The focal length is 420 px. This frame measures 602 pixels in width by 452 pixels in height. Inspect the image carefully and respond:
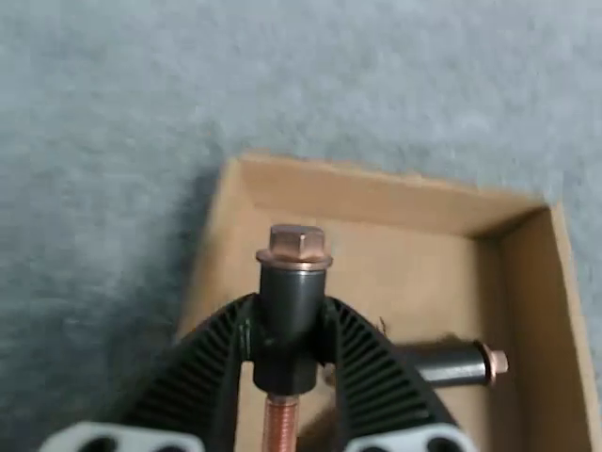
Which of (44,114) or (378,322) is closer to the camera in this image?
(378,322)

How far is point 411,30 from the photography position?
0.333 meters

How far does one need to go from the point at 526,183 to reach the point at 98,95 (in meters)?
0.276

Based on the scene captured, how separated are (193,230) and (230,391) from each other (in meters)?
0.149

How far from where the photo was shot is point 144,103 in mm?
271

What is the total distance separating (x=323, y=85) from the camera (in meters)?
0.295

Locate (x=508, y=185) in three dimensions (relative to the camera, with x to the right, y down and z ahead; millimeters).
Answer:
(122, -26, 265)

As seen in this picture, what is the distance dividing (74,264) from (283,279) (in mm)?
150

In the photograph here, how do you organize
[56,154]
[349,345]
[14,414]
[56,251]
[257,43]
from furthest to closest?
[257,43] → [56,154] → [56,251] → [14,414] → [349,345]

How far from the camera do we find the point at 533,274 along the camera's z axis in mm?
209

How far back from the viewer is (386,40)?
32.5cm

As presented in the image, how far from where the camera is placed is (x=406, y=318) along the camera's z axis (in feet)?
0.701

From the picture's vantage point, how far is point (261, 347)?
11.6 centimetres

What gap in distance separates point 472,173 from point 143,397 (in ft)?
0.778

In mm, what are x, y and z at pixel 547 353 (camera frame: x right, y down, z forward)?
(105, 57, 191)

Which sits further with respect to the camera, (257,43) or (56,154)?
(257,43)

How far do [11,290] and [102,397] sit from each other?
72 mm

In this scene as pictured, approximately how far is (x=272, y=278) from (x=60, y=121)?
0.710 feet

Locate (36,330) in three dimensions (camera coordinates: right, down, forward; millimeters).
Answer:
(-127, 47, 195)

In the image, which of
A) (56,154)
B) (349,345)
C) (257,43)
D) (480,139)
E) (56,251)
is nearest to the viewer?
(349,345)

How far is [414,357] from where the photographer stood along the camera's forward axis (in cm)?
19.7

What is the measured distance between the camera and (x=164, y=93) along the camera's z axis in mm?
277

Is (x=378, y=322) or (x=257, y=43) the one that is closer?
(x=378, y=322)
